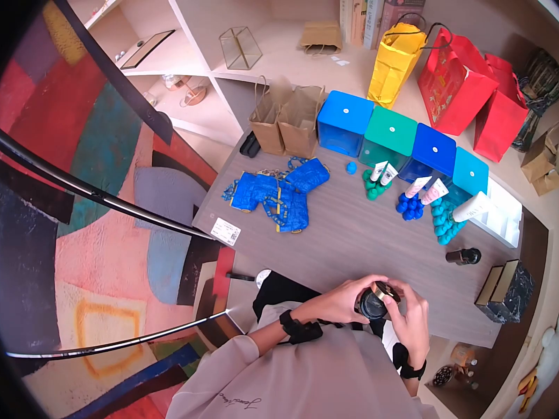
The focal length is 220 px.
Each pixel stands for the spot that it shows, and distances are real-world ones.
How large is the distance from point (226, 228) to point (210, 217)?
0.211 ft

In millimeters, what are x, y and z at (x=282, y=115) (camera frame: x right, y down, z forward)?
(4, -223, 473)

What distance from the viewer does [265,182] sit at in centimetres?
55.0

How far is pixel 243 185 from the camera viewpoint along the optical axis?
1.871ft

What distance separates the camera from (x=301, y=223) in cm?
51.3

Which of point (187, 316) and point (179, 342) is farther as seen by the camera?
point (187, 316)

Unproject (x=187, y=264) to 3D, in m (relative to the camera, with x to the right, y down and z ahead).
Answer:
(-0.371, 0.216, 0.785)

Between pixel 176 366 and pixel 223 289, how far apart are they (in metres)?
0.60

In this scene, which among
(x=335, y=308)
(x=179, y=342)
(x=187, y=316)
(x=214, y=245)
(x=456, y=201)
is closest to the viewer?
(x=335, y=308)

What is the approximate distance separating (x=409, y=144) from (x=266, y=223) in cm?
40.8

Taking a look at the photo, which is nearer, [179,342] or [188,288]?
[179,342]

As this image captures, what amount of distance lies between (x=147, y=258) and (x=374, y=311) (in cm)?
63.7

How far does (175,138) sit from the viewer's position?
0.81 m

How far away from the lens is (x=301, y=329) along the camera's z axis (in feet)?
1.27

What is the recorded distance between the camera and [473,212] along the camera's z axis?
1.063ft

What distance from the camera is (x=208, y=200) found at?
0.61m

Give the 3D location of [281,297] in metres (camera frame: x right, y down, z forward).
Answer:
(0.002, 0.294, 0.681)

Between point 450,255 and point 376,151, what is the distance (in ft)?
1.18

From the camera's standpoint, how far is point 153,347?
20.36 inches

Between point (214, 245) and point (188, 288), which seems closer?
point (188, 288)

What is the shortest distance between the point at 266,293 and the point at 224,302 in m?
0.57

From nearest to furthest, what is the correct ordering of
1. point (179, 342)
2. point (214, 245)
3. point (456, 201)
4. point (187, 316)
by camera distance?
point (456, 201)
point (179, 342)
point (187, 316)
point (214, 245)

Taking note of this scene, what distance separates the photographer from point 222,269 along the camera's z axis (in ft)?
3.60
